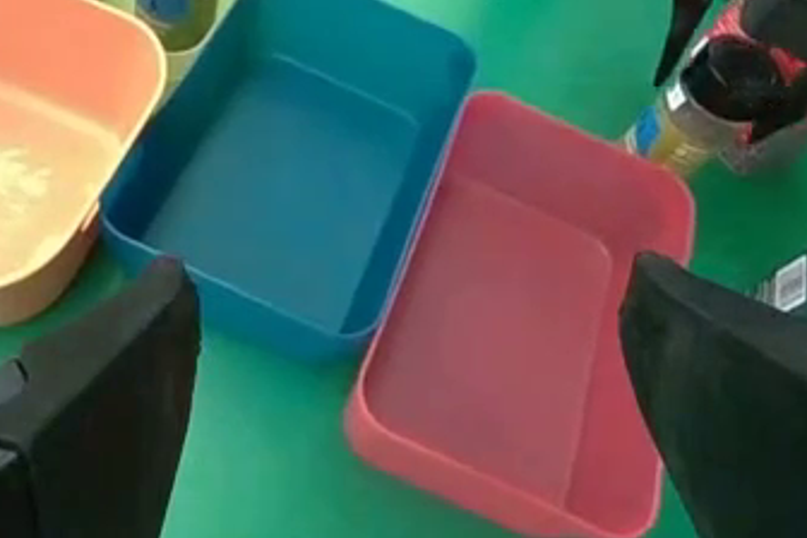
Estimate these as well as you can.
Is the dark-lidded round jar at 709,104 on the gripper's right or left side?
Right
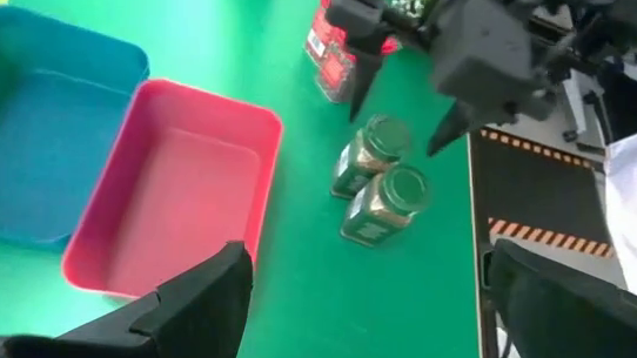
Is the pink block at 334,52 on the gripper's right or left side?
Left
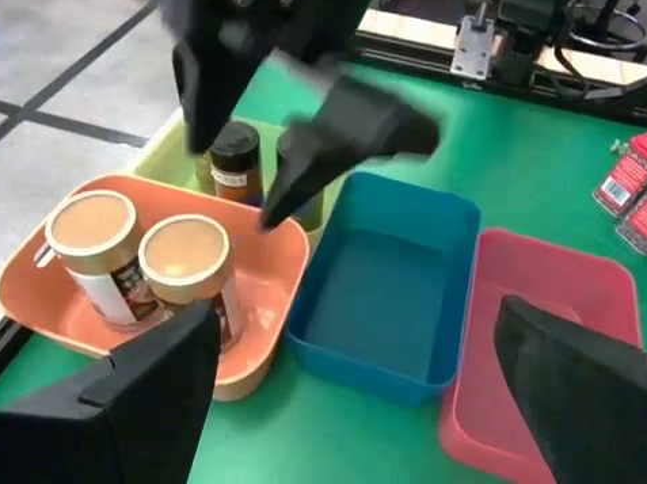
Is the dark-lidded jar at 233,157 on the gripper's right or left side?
Left
